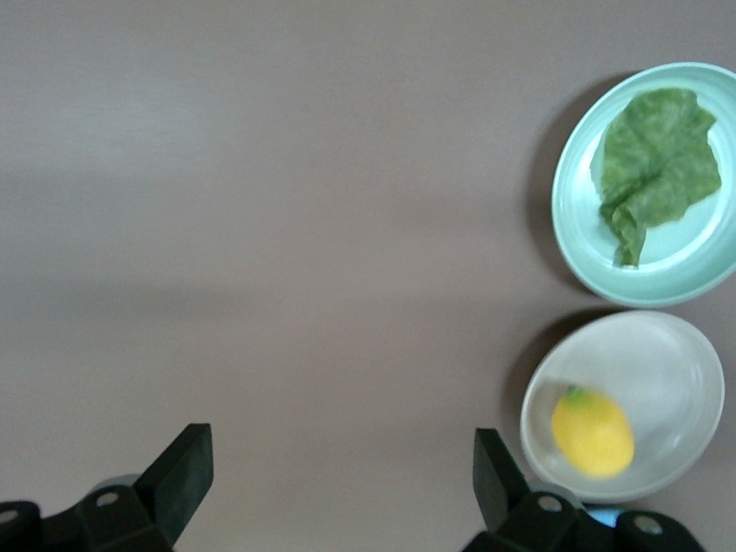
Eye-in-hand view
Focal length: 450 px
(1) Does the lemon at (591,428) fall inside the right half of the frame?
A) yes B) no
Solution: A
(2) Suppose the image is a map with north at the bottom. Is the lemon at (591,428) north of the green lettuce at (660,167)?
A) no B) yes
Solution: B
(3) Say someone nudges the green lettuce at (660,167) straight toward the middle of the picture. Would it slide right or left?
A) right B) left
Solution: B
